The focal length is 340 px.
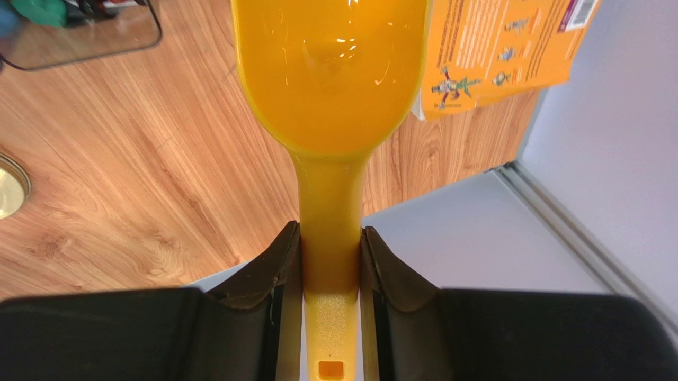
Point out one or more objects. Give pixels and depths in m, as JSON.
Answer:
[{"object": "orange booklet", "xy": [501, 48], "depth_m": 0.339}, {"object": "yellow scoop", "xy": [330, 72], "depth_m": 0.088}]

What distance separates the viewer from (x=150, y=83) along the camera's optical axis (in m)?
0.265

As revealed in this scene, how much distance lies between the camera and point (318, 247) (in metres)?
0.112

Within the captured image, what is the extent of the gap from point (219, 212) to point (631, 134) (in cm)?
48.0

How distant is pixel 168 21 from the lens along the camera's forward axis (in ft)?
0.785

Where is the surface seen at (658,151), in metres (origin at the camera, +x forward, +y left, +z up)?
(0.365, -0.350, 0.042)

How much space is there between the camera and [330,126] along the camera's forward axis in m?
0.094

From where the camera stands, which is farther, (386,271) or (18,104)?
(18,104)

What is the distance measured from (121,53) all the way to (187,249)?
0.824 feet

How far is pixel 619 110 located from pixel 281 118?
456mm

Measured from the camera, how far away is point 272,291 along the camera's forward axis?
74 mm

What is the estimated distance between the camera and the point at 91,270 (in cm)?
39.2

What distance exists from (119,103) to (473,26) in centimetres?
31.2

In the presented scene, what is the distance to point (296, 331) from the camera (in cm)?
10.5

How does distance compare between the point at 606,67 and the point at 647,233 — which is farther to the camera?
the point at 647,233

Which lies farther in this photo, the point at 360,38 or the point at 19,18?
the point at 19,18

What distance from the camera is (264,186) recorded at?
0.390 metres

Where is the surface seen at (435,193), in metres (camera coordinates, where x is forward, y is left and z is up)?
(0.585, -0.173, -0.007)
